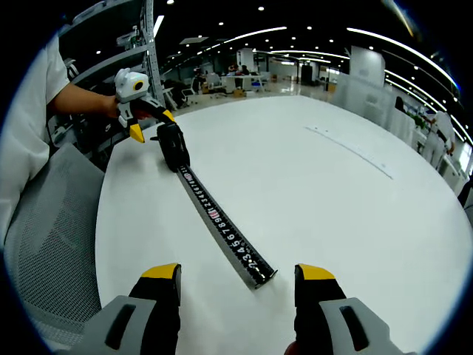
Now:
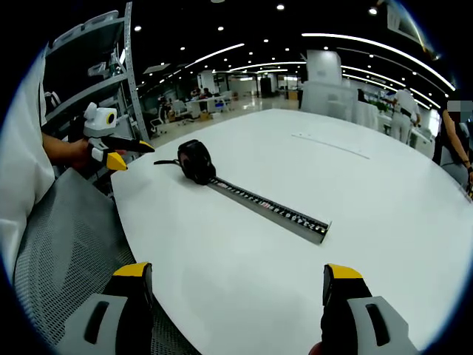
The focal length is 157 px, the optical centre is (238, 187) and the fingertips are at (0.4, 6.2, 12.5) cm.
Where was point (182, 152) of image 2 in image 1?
[159, 134]
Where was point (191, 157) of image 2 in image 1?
[162, 140]
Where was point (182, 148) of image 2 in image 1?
[160, 129]
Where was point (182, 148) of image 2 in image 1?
[159, 129]
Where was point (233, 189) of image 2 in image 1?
[195, 184]
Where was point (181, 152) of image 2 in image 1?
[159, 133]
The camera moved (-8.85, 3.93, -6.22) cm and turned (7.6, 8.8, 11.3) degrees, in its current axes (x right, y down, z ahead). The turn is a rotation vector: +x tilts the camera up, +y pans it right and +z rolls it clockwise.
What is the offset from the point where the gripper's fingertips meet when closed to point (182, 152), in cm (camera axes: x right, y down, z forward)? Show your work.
In image 1: (159, 134)
Lens distortion: too large to triangulate
Depth ~ 31.4 cm
Right of the camera ~ -12.0 cm
Down from the camera ~ -7.4 cm
From the fingertips = (right, down, depth) - fingertips = (-12.0, -7.4, 31.4) - (0.4, 6.2, 12.5) = (-12.4, -13.6, 18.9) cm
Between the fingers? no
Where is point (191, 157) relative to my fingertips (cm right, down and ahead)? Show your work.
In image 1: (162, 140)
Lens distortion: too large to triangulate
Depth ~ 30.2 cm
Right of the camera ~ -9.6 cm
Down from the camera ~ -6.1 cm
From the fingertips = (right, down, depth) - fingertips = (-9.6, -6.1, 30.2) - (0.4, 6.2, 12.5) = (-10.0, -12.3, 17.7) cm
Between the fingers? no
